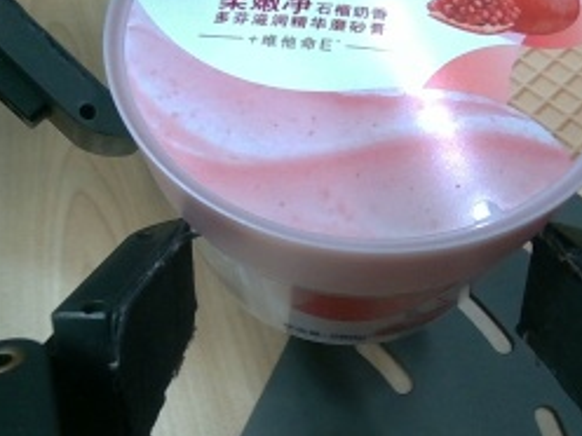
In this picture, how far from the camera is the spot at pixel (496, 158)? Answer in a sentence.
The distance between the lens and the spot at pixel (496, 158) is 6.7 cm.

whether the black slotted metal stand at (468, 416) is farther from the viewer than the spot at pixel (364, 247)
Yep.

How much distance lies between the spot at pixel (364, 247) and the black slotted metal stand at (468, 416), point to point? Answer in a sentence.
The Euclidean distance from the spot at pixel (364, 247) to the black slotted metal stand at (468, 416) measures 13.3 cm.

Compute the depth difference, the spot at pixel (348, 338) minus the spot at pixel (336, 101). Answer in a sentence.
In this image, the spot at pixel (348, 338) is behind the spot at pixel (336, 101) by roughly 2.9 cm.

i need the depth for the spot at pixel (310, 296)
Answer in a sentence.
The camera depth at the spot at pixel (310, 296) is 8.1 cm.

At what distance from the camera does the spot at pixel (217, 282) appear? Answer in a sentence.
The distance from the camera to the spot at pixel (217, 282) comes out to 20.0 cm.

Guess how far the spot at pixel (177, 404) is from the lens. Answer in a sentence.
Relative to the camera, the spot at pixel (177, 404) sits at a depth of 17.6 cm.

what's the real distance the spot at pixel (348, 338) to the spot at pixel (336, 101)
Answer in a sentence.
The real-world distance between the spot at pixel (348, 338) and the spot at pixel (336, 101) is approximately 5.0 cm.

